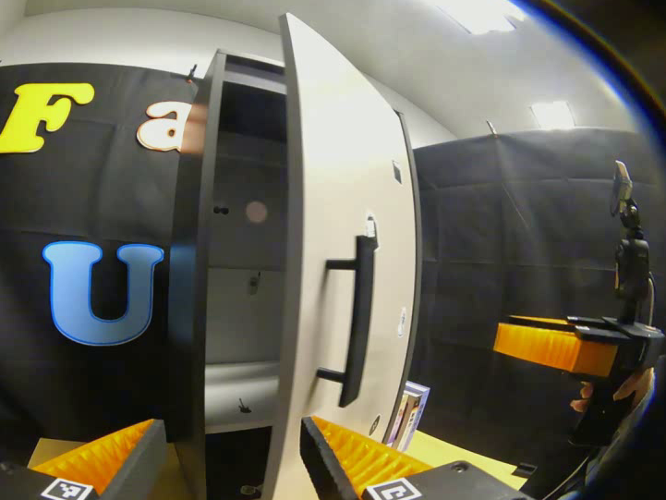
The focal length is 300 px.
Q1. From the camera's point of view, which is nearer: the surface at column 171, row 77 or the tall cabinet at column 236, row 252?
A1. the tall cabinet at column 236, row 252

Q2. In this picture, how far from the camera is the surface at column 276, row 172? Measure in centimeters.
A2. 72 cm

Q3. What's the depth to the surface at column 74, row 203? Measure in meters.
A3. 0.53 m

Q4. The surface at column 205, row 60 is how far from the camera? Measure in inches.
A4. 35 in

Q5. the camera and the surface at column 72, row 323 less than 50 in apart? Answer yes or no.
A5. yes

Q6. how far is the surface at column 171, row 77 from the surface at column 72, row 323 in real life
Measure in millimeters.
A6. 989 mm

